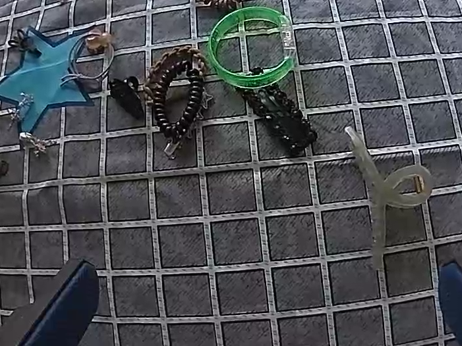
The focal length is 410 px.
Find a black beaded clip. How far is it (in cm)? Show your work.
Position in the image: (283, 118)
Edges: (259, 89), (306, 146)
Apparent span = √((306 − 259)² + (146 − 89)²) = 74 px
Physical span ≈ 6.2 cm
Distance = focal length × physical span ÷ apparent span = 410 × 6.2 ÷ 74 = 34.4 cm
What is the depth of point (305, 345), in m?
0.28
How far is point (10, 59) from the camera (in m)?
0.37
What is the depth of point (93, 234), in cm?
31.5
